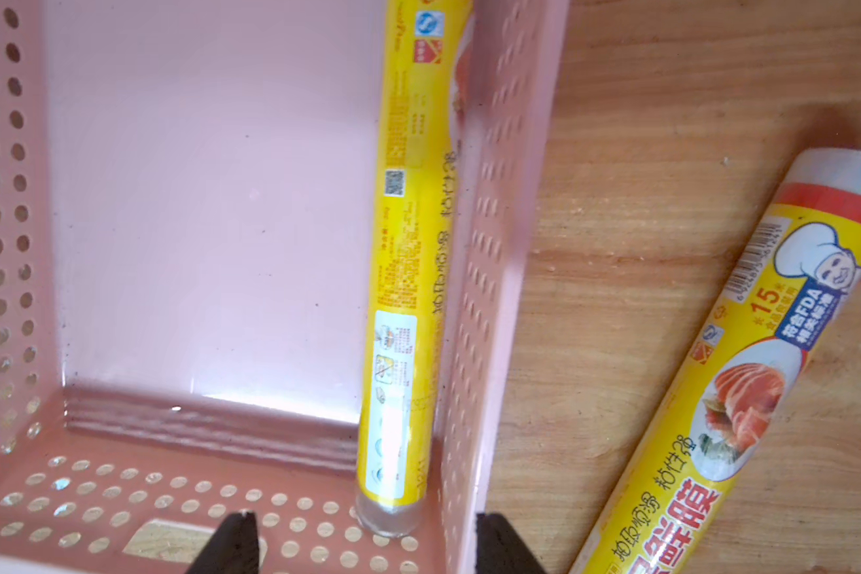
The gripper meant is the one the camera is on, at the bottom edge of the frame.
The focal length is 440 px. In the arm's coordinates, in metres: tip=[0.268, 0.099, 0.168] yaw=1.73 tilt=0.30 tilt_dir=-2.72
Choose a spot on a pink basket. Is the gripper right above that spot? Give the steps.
Pink basket: at (116, 75)
Going straight down, the gripper lands at: (399, 364)
Gap right in the image ≈ -0.155 m
Gap up in the image ≈ 0.132 m
Image right, in the arm's axes = (cos(yaw), sin(yaw)) = (cos(1.73), sin(1.73)) = (-0.159, 0.987)
Image up, in the arm's axes = (-sin(yaw), cos(yaw)) = (-0.987, -0.159)
Move = gap right × image right + gap up × image up = -0.155 × (-0.159, 0.987) + 0.132 × (-0.987, -0.159) = (-0.106, -0.174) m
Goal = tip + move = (0.268, 0.099) + (-0.106, -0.174) = (0.162, -0.075) m
Length of the move = √((-0.106)² + (-0.174)²) = 0.204 m
Lined up (within 0.02 m)? 0.204 ≥ 0.02, so no
